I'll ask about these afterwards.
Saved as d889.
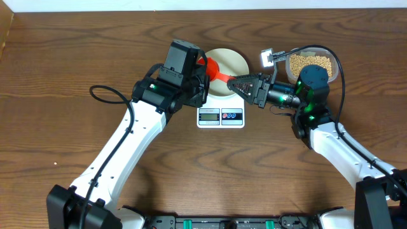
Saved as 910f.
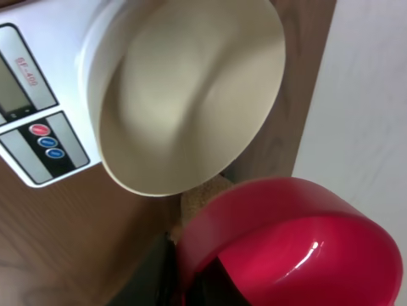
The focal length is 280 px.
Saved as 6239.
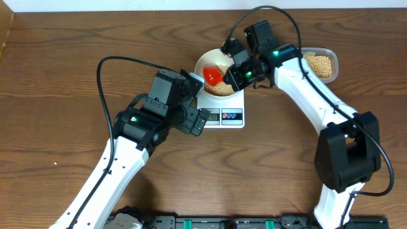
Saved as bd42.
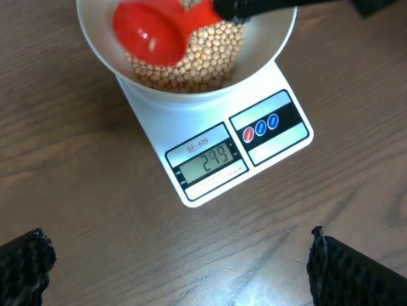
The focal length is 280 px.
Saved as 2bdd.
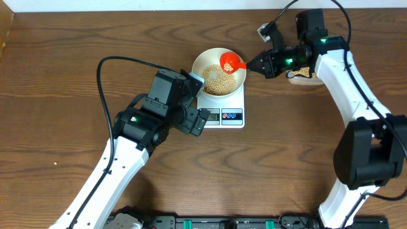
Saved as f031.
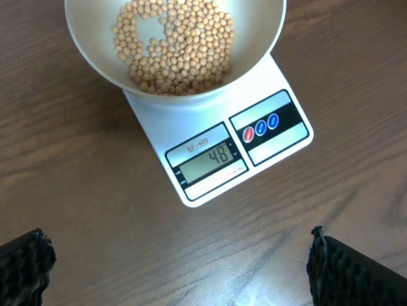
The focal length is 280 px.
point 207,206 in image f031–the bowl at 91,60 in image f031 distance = 6.8 inches
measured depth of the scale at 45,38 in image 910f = 7.2 inches
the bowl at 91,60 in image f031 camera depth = 7.7 inches
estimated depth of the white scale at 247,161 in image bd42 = 10.9 inches
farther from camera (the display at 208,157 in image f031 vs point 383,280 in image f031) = the display at 208,157 in image f031
